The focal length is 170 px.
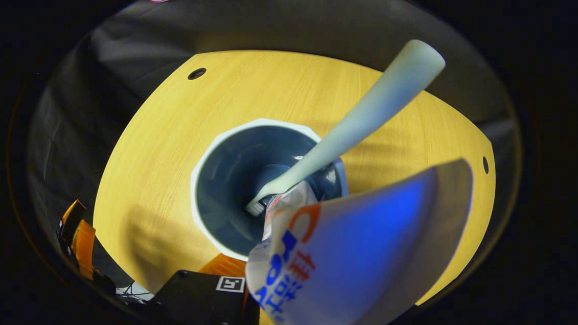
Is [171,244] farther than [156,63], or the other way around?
[156,63]

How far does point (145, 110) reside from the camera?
11.69 inches

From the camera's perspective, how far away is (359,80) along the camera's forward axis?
0.936ft

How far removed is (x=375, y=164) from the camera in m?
0.219

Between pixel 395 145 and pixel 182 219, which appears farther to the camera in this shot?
pixel 395 145

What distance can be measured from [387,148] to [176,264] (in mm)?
406

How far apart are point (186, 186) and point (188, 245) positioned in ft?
0.358

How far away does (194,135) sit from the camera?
253 millimetres

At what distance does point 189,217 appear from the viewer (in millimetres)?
202

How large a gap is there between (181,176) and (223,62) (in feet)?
1.151

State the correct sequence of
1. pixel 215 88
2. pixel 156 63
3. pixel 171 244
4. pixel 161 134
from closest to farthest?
pixel 171 244 → pixel 161 134 → pixel 215 88 → pixel 156 63

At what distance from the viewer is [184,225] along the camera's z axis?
197mm

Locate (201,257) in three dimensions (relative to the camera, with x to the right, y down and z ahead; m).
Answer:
(-0.126, 0.162, 0.179)

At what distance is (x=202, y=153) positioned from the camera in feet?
0.789

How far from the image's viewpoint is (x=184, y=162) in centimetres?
23.5

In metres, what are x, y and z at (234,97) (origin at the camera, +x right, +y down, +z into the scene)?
(-0.102, -0.142, 0.281)

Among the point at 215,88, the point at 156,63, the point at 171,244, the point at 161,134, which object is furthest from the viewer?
the point at 156,63

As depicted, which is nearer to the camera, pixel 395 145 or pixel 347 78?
pixel 395 145

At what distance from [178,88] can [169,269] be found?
1.523 feet

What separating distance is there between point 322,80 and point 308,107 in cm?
8.8

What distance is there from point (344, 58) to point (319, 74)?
123 mm

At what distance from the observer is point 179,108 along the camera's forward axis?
0.283 meters

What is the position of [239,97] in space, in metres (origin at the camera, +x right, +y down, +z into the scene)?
(-0.092, -0.142, 0.280)
